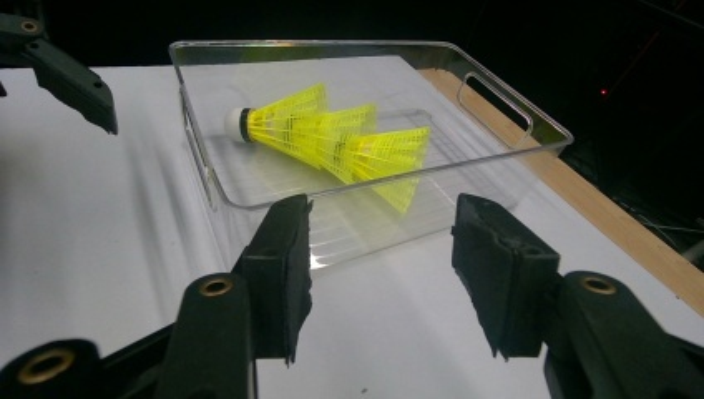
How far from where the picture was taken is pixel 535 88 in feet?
4.401

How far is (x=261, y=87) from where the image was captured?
11.50 inches

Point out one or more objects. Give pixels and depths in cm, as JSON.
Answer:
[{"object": "shuttlecocks", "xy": [332, 135], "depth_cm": 26.3}]

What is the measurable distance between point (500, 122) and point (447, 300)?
274mm

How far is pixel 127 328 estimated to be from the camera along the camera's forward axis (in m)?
0.184

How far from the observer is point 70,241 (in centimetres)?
20.9

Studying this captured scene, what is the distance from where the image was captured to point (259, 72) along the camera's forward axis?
0.279 meters

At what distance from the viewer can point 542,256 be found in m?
0.068

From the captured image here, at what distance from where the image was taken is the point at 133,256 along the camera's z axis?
21.1 centimetres

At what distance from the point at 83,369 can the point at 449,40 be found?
4.603 ft

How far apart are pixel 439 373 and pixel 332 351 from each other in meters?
0.062

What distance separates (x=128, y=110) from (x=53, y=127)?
0.052 m

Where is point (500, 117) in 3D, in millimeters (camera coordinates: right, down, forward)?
(183, -102, 438)

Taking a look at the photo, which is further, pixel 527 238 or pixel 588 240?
pixel 588 240

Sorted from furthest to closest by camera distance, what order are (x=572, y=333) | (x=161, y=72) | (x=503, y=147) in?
(x=503, y=147) > (x=161, y=72) > (x=572, y=333)

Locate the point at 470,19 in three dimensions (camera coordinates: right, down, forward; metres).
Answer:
(0.413, -0.624, 1.231)

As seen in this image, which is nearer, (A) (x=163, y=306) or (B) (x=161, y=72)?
(A) (x=163, y=306)

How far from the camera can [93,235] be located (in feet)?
0.705
